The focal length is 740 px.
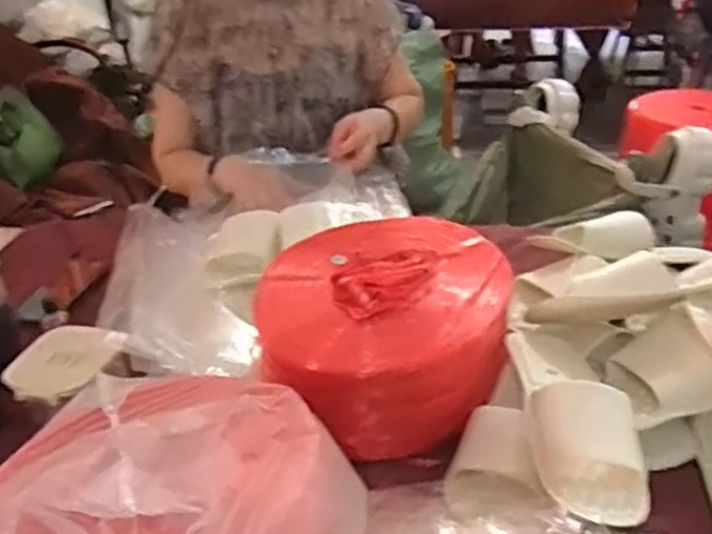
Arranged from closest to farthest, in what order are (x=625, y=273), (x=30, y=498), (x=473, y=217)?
(x=30, y=498) < (x=625, y=273) < (x=473, y=217)

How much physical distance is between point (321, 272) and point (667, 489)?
39.0cm

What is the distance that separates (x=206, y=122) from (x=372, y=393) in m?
0.667

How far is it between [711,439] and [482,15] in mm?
2025

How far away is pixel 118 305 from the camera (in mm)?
898

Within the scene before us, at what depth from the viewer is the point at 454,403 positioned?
747 millimetres

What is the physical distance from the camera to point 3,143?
1879mm

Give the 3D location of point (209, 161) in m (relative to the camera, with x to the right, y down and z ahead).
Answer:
(-0.230, -0.166, 1.164)

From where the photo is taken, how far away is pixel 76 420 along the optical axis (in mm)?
644

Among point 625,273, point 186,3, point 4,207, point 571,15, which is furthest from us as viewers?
point 571,15

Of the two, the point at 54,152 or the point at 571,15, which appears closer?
the point at 54,152

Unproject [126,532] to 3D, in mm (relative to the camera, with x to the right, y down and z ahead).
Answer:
(-148, 171, 478)

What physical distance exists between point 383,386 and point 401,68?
2.316 ft

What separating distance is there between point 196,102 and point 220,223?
0.262 meters

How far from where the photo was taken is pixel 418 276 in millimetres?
752

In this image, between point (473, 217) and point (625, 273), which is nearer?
point (625, 273)

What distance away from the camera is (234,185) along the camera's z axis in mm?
1083

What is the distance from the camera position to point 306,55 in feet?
3.922

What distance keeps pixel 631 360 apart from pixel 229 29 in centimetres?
79.8

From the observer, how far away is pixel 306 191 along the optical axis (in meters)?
1.079

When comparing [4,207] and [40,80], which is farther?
[40,80]

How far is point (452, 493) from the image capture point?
0.673 metres

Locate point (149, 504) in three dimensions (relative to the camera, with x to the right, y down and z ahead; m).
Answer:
(-0.127, 0.145, 0.455)
